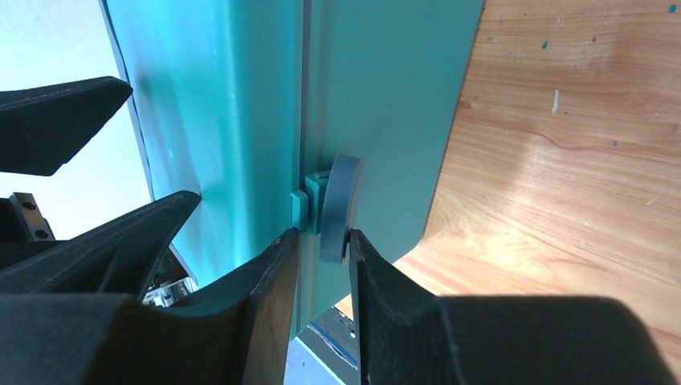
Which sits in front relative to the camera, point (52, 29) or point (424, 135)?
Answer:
Point (424, 135)
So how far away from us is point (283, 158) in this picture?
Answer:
134 mm
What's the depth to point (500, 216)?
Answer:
219 mm
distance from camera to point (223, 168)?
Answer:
135 mm
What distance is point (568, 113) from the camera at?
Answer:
173 mm
